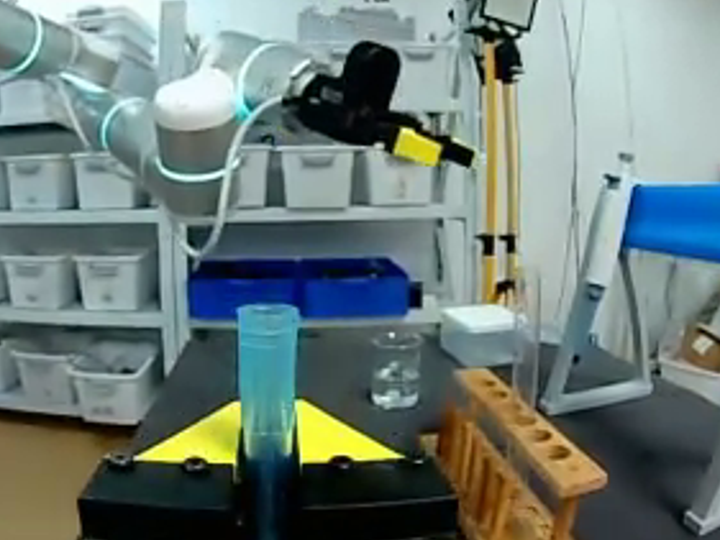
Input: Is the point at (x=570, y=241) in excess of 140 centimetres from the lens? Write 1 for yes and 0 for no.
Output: 1
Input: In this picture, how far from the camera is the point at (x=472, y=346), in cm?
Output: The range from the camera to the point at (x=472, y=346) is 79.9 centimetres.
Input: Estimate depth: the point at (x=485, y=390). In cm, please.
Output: The camera sees the point at (x=485, y=390) at a depth of 48.1 centimetres.
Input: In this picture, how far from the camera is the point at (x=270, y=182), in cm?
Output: The distance from the camera to the point at (x=270, y=182) is 205.1 centimetres.
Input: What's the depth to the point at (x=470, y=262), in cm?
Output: The point at (x=470, y=262) is at a depth of 215.7 centimetres.
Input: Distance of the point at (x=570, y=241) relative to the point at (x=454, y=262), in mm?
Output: The Euclidean distance from the point at (x=454, y=262) to the point at (x=570, y=241) measures 781 millimetres.
